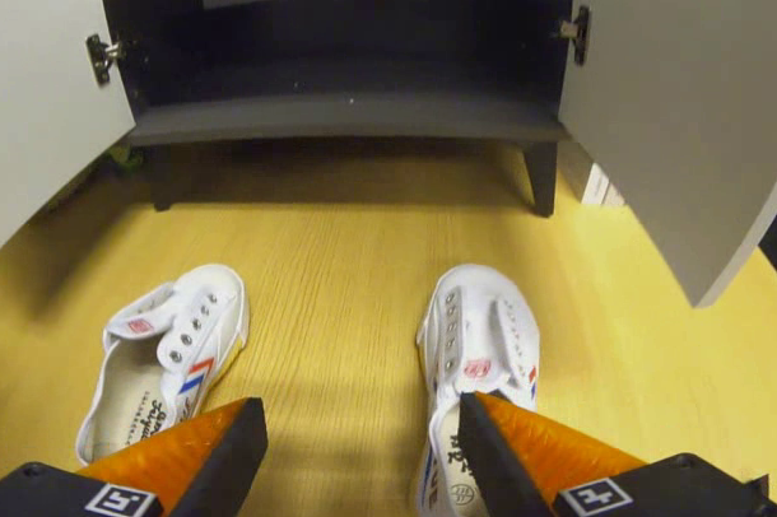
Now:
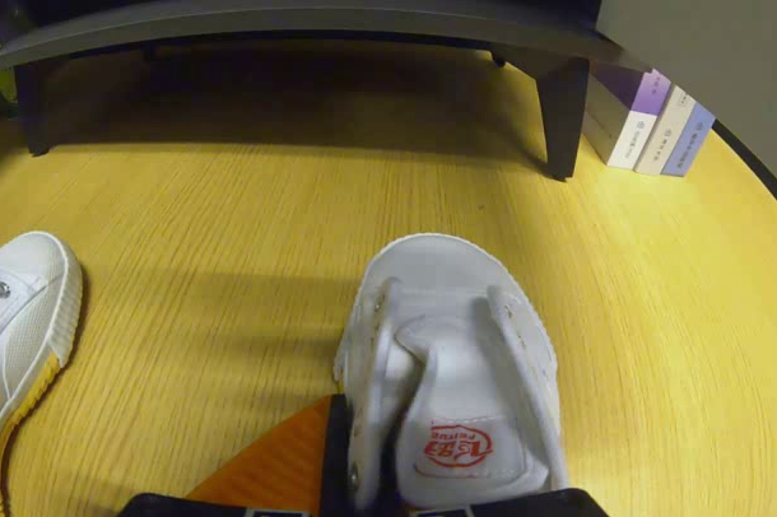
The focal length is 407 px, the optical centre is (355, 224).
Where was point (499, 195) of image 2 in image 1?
[506, 233]
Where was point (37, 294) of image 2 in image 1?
[231, 302]
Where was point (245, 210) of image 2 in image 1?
[342, 249]
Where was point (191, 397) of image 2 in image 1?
[332, 357]
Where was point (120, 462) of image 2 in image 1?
[288, 402]
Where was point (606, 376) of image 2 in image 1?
[573, 335]
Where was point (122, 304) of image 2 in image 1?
[273, 310]
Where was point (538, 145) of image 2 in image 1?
[528, 194]
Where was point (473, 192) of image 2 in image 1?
[488, 232]
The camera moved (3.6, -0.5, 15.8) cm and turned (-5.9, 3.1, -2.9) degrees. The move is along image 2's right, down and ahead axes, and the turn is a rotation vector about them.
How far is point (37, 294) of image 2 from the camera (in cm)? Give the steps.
In image 1: (231, 302)
Lens distortion: too large to triangulate
Depth by eye ≈ 15.2 cm
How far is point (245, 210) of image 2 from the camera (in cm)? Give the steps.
In image 1: (342, 249)
Lens distortion: small
Corrected for the turn = (342, 249) rotated by (5.9, -3.1, 2.9) degrees = (320, 206)
Shift in x = 320 - 245 = 75 px
Pixels from centre = 320 - 355 = -35 px
Depth = (focal length × move right - pixels from centre × move ahead) / shift = (407 × 3.6 - (-35) × 15.8) / 75 = (1465.2 - (-553)) / 75 = 2018.2 / 75 = 26.9 cm
